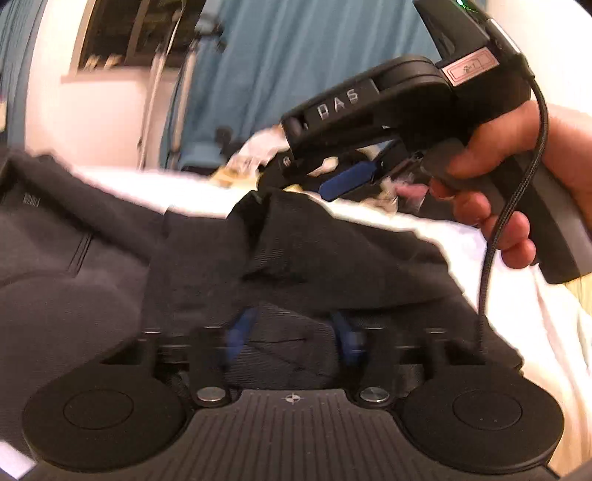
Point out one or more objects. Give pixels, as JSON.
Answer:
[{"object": "dark ribbed knit garment", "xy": [296, 252]}]

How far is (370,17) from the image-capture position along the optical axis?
1069mm

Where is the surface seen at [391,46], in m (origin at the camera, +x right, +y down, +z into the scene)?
(0.553, -1.123, 1.179)

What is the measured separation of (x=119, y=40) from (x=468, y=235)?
1.79 meters

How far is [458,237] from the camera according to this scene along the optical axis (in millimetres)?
543

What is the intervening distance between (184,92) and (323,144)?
94.5 centimetres

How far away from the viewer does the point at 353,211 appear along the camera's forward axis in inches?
18.94

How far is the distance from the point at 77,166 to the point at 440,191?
163.6cm

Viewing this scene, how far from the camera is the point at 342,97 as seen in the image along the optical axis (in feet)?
0.43

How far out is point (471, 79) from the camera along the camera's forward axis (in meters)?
0.11

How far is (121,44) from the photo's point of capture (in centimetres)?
97.2

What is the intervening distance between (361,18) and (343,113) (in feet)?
4.98

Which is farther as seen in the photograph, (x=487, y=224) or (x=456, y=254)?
(x=456, y=254)

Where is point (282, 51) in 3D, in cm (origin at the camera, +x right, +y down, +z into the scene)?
(-5.1, -96.3, 111.4)

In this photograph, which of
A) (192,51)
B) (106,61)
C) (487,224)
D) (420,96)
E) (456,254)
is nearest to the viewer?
(420,96)

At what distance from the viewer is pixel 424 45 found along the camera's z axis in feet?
3.94

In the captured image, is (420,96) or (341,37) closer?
(420,96)

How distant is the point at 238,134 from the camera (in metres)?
1.29
